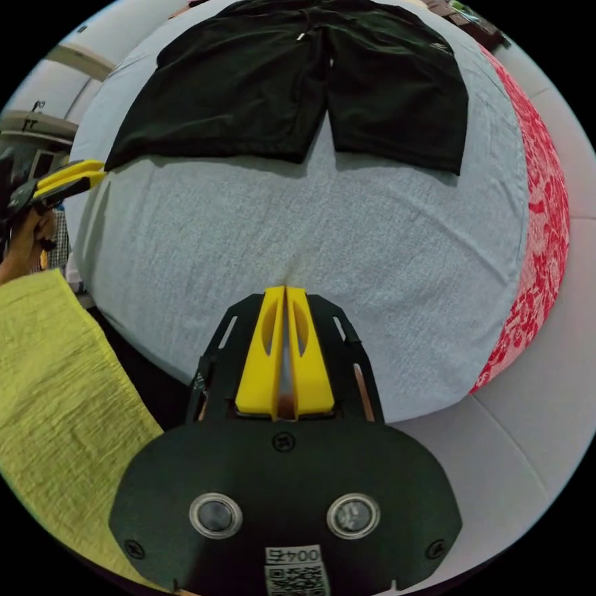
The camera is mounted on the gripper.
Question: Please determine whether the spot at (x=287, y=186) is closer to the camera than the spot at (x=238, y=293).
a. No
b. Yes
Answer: b

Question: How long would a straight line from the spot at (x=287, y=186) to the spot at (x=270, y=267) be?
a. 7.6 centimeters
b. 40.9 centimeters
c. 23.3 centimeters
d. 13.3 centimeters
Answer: d

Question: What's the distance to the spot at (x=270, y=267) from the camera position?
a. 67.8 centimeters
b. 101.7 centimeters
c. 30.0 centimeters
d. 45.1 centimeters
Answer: c

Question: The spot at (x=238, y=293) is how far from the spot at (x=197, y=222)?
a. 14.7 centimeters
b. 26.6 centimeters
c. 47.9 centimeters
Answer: a

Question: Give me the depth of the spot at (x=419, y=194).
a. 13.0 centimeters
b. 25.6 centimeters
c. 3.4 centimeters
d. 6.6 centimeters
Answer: b

